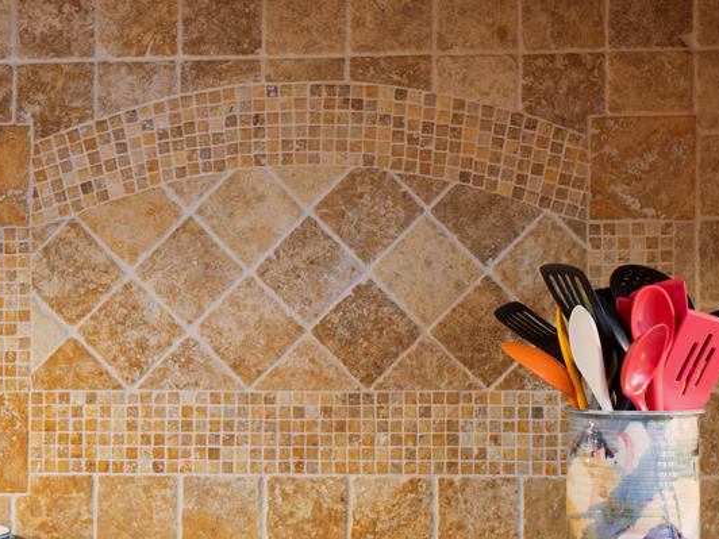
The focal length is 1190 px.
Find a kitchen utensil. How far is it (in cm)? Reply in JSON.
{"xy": [589, 354], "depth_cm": 120.8}
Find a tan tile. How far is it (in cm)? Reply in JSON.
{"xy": [642, 168], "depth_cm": 147.3}
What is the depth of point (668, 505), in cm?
118.4
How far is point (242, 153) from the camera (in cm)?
149.9
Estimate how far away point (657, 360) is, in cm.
119.4
